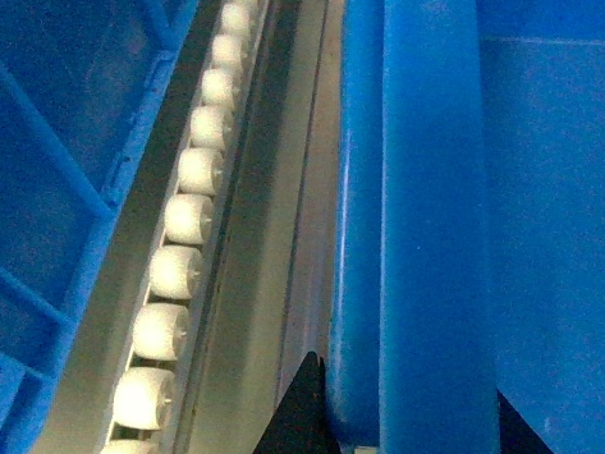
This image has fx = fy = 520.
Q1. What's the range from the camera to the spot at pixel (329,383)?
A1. 8.3 cm

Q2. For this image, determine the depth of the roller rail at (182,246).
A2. 30.0 cm

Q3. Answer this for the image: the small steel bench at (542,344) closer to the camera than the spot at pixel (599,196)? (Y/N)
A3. I don't see a small steel bench.

